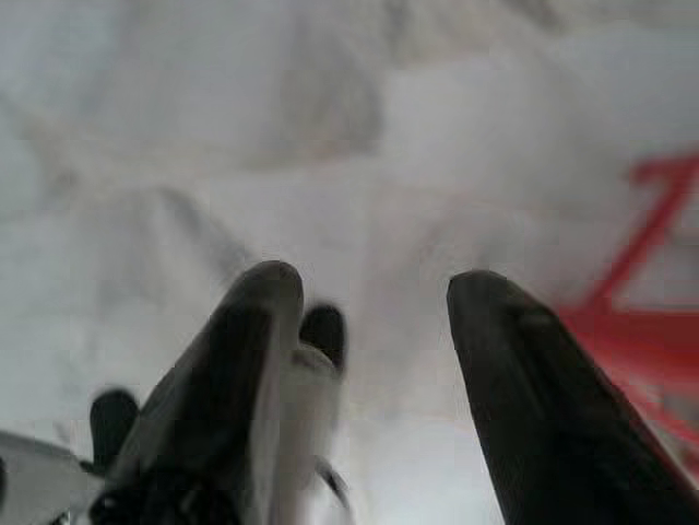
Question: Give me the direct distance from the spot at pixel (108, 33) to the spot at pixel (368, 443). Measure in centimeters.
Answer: Approximately 86.6 centimeters.

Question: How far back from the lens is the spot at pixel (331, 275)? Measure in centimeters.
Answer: The camera is 65.2 centimeters from the spot at pixel (331, 275).

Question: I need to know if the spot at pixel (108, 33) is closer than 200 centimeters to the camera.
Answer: yes

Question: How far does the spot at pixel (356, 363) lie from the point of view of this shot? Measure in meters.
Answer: I'd say 0.644 meters.

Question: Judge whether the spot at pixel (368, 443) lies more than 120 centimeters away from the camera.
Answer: no

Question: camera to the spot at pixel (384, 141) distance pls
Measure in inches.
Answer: About 26.1 inches.

